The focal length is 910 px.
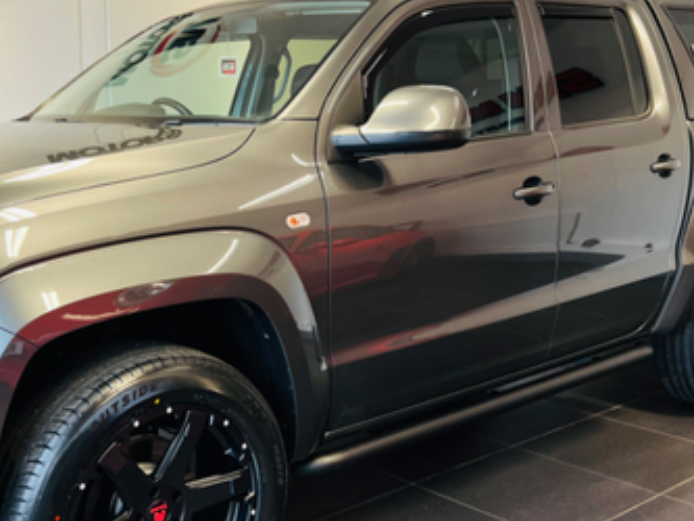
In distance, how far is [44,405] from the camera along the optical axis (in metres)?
1.83

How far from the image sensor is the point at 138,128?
2452 millimetres

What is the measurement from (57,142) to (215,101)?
0.49 meters

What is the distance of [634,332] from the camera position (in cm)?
345

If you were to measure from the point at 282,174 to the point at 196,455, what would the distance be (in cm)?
70

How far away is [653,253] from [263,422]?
1.77 metres

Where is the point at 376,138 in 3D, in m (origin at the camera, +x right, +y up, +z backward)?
(0.07, 0.30, -2.23)

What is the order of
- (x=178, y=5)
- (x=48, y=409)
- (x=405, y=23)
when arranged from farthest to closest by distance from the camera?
(x=178, y=5) → (x=405, y=23) → (x=48, y=409)

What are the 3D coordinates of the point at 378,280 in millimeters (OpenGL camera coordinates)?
(77, -49, -2363)

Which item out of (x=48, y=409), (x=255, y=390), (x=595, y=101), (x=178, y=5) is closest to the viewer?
(x=48, y=409)

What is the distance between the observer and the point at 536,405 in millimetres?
4123

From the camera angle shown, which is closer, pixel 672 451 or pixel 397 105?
pixel 397 105

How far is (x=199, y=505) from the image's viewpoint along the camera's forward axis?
6.80ft

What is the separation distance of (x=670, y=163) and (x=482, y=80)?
0.89m

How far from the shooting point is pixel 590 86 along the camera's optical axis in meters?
3.09

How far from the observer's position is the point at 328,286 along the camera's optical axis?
225 centimetres

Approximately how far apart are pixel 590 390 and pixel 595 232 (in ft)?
5.10

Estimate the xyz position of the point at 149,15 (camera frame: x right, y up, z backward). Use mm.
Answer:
(-1162, 1442, -5205)

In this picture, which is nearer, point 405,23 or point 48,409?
point 48,409

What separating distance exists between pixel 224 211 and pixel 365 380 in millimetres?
640

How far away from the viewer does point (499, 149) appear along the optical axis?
269 centimetres

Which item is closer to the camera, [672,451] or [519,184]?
[519,184]

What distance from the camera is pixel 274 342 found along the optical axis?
2192mm
